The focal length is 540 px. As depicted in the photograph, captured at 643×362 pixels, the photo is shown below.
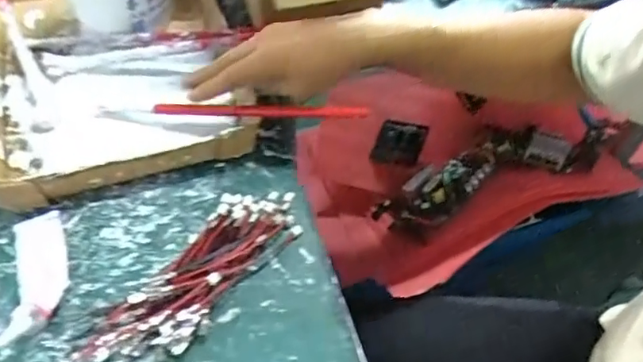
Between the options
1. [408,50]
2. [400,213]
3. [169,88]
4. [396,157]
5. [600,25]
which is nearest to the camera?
[600,25]

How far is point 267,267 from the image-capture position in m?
0.447

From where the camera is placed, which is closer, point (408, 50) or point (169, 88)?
point (408, 50)

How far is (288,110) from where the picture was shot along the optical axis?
1.576 feet

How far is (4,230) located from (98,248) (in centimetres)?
8.5

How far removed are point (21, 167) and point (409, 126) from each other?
0.683m

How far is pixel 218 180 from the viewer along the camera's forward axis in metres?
0.498

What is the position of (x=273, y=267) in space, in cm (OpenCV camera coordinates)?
(-4.0, 7.1, 44.8)

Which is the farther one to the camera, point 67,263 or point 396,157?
point 396,157

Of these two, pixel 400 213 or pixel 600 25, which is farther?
pixel 400 213

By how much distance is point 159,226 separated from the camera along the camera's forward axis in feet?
1.531

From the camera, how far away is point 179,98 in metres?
0.520

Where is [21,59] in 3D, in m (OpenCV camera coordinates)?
(-0.319, -0.130, 0.575)

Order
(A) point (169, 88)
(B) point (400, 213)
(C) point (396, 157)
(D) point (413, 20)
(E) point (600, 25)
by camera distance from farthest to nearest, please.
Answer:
(C) point (396, 157) > (B) point (400, 213) > (D) point (413, 20) > (A) point (169, 88) > (E) point (600, 25)

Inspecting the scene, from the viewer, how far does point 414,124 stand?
100.5 cm

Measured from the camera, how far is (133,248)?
453 millimetres

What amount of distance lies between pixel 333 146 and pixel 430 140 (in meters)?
0.182

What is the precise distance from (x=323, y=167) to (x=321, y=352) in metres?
0.616

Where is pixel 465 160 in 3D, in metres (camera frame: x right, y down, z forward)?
(0.267, -0.038, 1.003)

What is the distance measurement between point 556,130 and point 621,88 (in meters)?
0.629

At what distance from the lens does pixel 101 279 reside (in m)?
0.437

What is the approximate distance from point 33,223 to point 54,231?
20mm

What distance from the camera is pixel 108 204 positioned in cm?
47.7
